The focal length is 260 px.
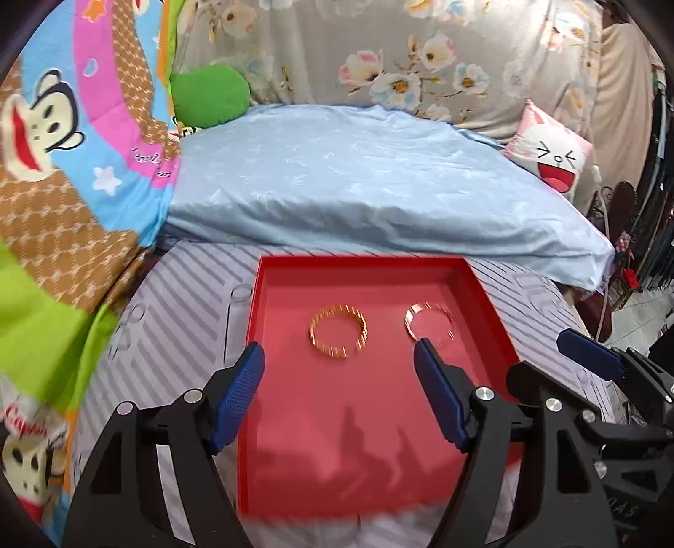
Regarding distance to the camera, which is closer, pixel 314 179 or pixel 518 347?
pixel 518 347

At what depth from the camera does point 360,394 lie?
0.214 metres

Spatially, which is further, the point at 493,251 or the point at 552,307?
the point at 493,251

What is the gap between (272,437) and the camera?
17.8cm

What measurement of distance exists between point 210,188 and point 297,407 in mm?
368

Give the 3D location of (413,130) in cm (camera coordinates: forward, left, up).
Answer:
(81.6, -28.1, 52.4)

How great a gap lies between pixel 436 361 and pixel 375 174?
1.461ft

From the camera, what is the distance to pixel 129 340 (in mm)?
219

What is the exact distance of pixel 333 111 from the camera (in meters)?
0.859

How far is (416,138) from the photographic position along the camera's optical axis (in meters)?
0.755

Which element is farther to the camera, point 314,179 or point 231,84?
point 231,84

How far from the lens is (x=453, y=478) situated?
15.3 cm

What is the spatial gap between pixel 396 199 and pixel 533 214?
370 mm

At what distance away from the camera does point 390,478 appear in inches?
6.21

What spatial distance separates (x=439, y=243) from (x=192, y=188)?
448 mm

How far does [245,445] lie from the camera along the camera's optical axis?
0.486 feet

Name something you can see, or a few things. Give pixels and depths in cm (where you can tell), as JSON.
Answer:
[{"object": "light blue pillow", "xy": [358, 185], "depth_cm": 43.0}, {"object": "colourful monkey-print quilt", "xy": [63, 168]}, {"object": "red tray", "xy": [484, 304], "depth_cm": 24.9}, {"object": "green cushion", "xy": [209, 95], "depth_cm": 67.6}, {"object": "pink-white face cushion", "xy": [552, 153]}]

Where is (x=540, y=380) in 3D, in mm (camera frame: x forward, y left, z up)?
(78, -87, -45)
